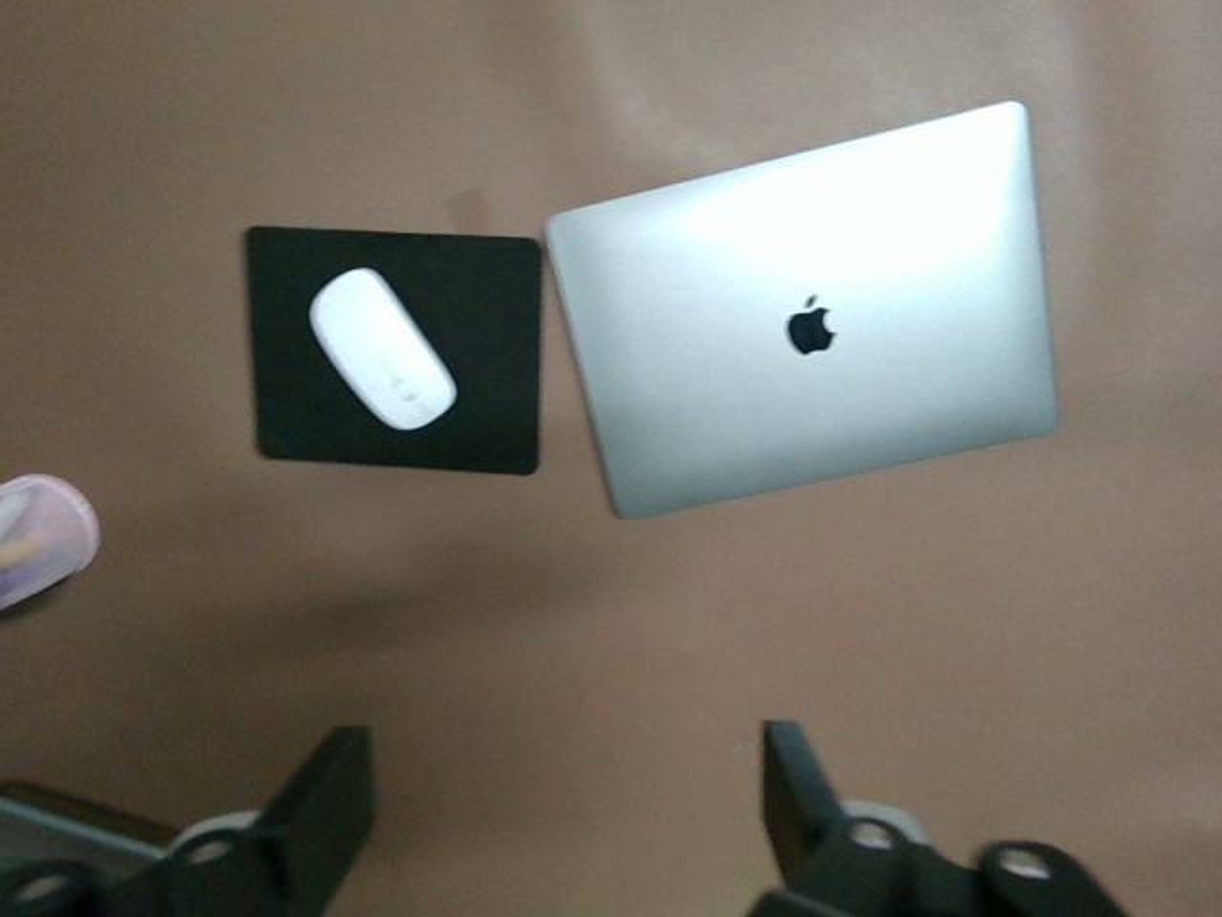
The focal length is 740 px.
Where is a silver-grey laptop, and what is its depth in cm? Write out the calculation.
Pixel: (821, 314)
Opposite edges: (582, 377), (1040, 263)
Span in the image = sqrt((1040 - 582)^2 + (377 - 263)^2) = 472 px
True span ≈ 30.3 cm
Distance from the camera = focal length * true span / span in the image = 740 * 30.3 / 472 = 47.5 cm
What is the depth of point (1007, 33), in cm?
44.3
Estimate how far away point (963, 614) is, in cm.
53.3
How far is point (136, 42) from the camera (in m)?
0.47
